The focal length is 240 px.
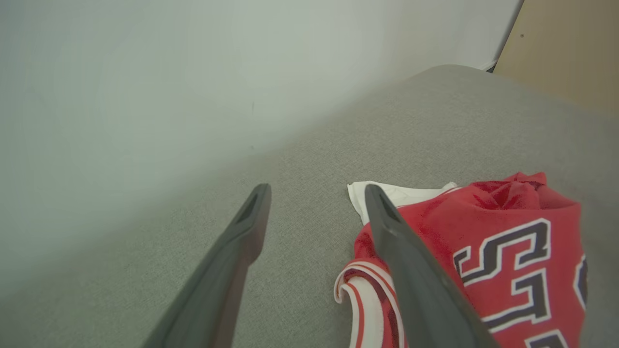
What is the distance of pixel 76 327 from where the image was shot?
0.661 feet

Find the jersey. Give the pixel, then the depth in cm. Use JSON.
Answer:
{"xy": [483, 232], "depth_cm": 15.0}

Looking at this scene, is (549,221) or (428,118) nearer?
(549,221)

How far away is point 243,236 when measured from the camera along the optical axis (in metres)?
0.079

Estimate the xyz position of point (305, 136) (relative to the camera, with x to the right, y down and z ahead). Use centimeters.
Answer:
(-0.8, -8.1, 39.5)

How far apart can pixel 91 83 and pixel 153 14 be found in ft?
0.408

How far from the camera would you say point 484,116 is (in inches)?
15.40

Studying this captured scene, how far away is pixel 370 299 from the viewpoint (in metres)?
0.172

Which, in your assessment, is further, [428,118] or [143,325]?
[428,118]

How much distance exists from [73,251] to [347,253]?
0.483m

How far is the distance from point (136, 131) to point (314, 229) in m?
0.327

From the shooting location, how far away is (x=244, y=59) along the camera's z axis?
1.334ft

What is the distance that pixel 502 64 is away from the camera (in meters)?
1.050

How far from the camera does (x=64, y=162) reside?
0.318 m

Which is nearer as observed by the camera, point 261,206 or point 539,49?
point 261,206

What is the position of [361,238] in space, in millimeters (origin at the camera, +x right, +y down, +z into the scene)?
(47, 51, 214)

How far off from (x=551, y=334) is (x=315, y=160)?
0.282 metres

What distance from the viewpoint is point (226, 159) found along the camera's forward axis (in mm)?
488
